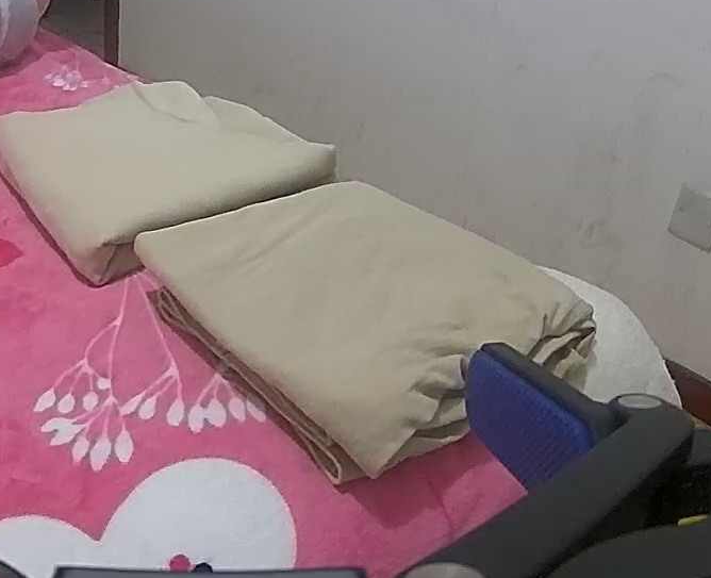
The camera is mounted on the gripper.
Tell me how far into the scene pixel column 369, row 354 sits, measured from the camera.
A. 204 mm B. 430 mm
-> B.
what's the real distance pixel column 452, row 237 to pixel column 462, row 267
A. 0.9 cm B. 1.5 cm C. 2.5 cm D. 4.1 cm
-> D.
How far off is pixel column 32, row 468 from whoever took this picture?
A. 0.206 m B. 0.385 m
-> B.
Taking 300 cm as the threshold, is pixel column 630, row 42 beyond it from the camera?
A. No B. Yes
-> A.
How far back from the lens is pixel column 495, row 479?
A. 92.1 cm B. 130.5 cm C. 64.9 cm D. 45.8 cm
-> D.
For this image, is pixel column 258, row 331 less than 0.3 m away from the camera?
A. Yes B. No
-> B.
